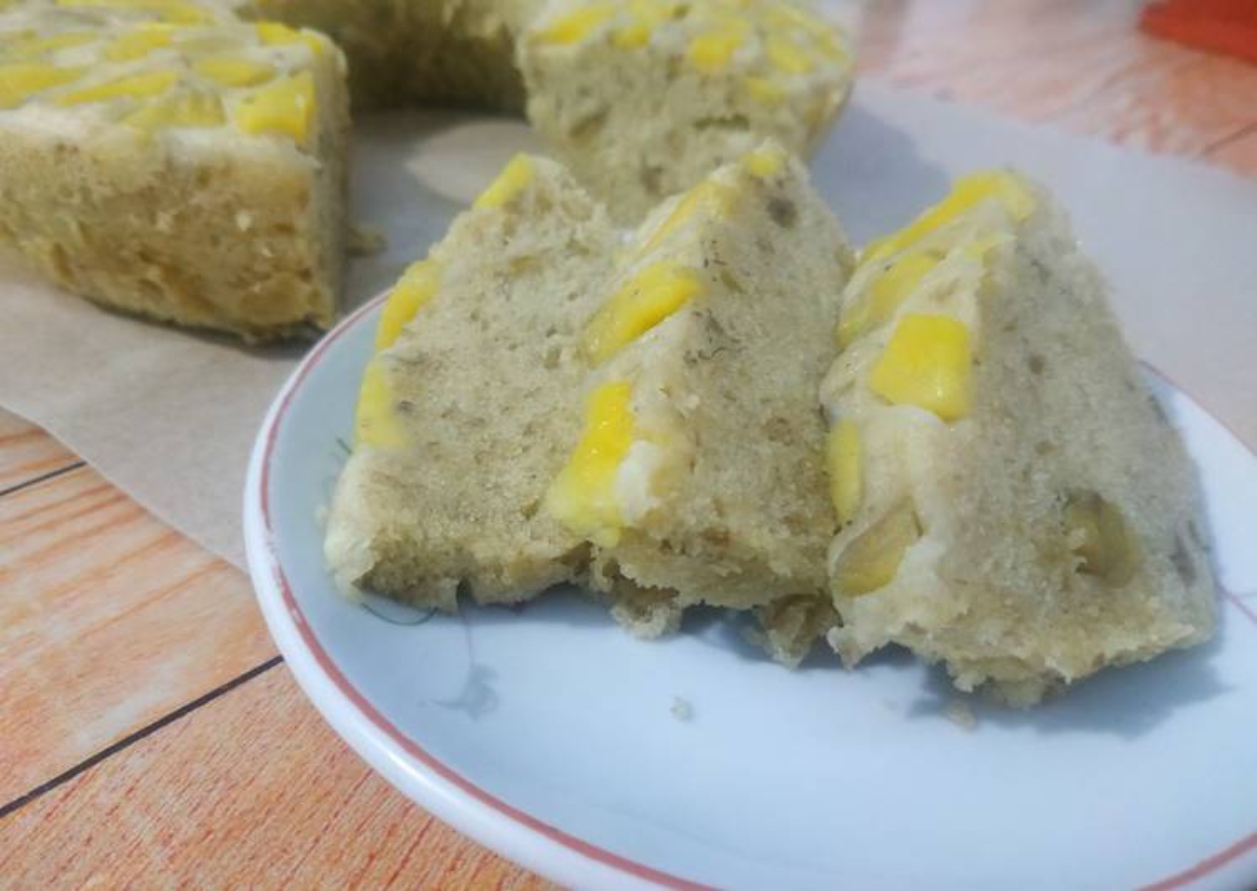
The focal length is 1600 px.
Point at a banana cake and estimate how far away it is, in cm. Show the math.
Pixel: (1003, 458)
Edges: (943, 201), (1058, 684)
Size in pixels = sqrt((1058 - 943)^2 + (684 - 201)^2) = 497 px
Real size ≈ 6.5 cm
Depth = focal length * real size / size in pixels = 1600 * 6.5 / 497 = 20.9 cm
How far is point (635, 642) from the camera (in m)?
0.210
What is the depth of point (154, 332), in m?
0.308
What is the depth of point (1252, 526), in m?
0.230
